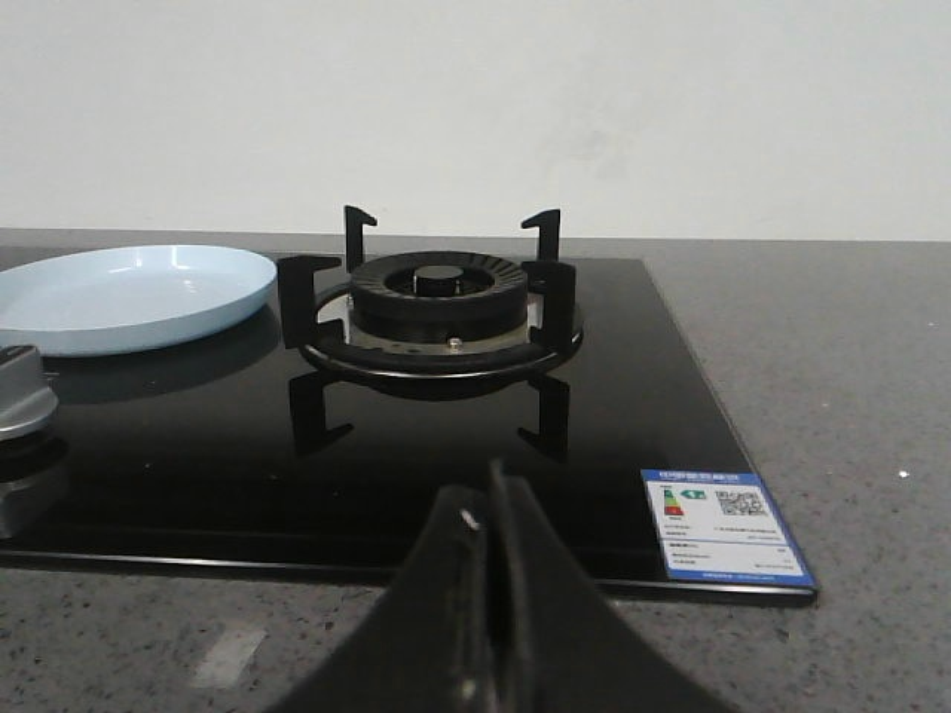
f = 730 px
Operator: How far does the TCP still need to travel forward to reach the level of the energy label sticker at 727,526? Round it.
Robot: I'd say 13cm.
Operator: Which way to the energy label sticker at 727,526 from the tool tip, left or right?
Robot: Right, that's it.
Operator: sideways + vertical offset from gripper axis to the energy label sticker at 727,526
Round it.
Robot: Shift 9cm right and 8cm down.
